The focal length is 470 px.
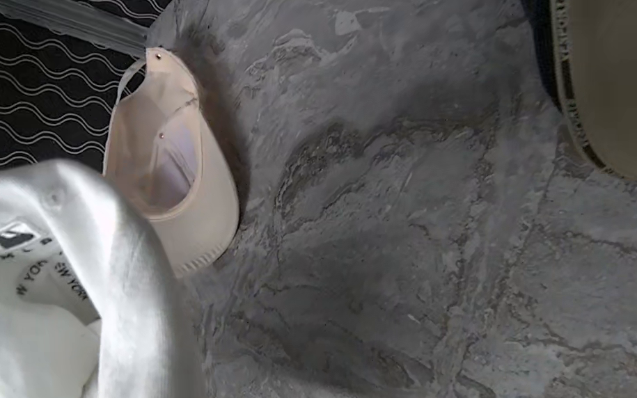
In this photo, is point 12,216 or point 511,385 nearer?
point 12,216

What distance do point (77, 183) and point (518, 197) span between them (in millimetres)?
264

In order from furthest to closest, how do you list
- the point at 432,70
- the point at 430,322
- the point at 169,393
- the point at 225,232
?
the point at 225,232
the point at 432,70
the point at 430,322
the point at 169,393

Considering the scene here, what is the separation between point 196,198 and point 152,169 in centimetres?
16.0

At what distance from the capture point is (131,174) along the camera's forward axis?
0.635 metres

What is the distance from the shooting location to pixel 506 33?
34.5cm

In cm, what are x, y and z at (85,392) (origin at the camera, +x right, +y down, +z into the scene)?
(-11.3, 8.8, 20.4)

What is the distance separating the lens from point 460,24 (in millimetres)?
370

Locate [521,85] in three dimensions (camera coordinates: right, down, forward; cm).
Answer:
(12.1, -6.5, 33.2)

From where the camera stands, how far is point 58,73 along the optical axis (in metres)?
0.789

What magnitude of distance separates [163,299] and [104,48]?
864 mm

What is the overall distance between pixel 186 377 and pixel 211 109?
1.716 feet

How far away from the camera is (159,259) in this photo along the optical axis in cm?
15.3

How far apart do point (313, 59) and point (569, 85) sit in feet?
1.052

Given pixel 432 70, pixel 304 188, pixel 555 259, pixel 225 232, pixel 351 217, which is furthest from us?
pixel 225 232

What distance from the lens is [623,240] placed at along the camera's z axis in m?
0.280

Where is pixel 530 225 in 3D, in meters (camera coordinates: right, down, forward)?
(0.121, 0.016, 0.313)

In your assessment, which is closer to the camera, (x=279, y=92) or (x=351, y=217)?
(x=351, y=217)

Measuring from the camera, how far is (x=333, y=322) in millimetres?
413

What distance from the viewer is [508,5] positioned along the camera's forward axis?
0.347 metres

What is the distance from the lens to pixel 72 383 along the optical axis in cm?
19.3

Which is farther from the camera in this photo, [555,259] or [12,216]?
[555,259]

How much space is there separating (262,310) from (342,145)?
179 millimetres
